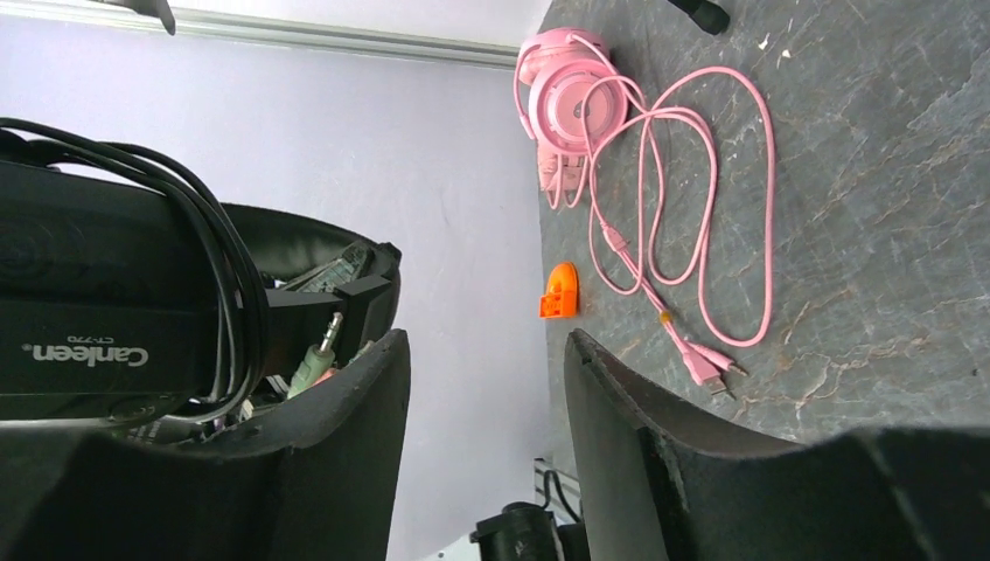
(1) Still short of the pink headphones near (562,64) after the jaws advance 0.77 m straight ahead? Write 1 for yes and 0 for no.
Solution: 0
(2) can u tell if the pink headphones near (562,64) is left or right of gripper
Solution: right
